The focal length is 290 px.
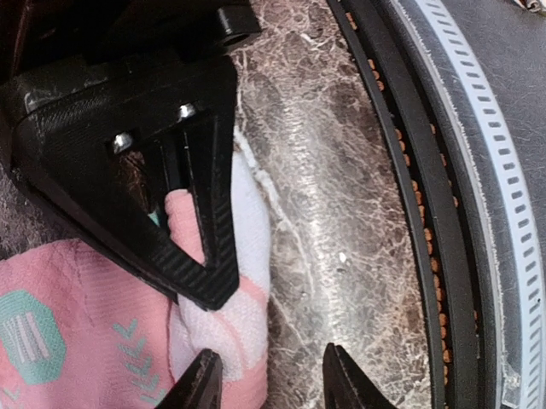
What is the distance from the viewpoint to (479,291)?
0.145 metres

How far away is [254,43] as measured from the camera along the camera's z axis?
15.6 cm

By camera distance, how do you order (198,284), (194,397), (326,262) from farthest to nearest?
(326,262)
(198,284)
(194,397)

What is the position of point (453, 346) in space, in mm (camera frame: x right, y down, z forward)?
(111, 83, 136)

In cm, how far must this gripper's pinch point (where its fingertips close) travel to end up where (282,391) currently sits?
4.6

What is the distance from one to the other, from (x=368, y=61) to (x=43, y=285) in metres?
0.218

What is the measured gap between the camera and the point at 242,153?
0.141 m

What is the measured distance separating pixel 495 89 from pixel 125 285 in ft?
0.945

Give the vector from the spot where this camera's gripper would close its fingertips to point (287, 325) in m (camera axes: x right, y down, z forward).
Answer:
(0.007, 0.002, 0.036)

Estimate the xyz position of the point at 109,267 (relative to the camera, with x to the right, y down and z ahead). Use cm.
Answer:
(-6.5, 2.6, 10.8)

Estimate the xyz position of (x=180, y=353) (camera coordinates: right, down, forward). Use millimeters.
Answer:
(-33, 57, 101)

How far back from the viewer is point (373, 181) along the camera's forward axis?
5.82 inches

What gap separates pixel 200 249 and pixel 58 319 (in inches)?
3.12

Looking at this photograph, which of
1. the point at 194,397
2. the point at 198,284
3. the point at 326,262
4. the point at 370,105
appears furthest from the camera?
the point at 370,105

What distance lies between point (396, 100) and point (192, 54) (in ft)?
0.452

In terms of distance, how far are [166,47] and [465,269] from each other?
18.4cm

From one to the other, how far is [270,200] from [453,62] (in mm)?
181

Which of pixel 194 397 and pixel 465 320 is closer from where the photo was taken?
pixel 194 397

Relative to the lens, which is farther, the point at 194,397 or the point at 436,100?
the point at 436,100

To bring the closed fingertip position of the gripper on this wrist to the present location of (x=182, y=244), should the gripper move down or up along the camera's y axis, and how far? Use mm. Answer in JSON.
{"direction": "up", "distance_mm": 41}

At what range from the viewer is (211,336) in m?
0.094

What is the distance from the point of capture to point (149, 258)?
0.249 feet

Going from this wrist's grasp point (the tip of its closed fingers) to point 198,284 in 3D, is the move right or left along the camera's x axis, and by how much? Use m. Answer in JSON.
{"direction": "left", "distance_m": 0.024}

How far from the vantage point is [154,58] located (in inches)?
2.56

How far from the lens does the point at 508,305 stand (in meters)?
0.141

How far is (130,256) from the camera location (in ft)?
0.242
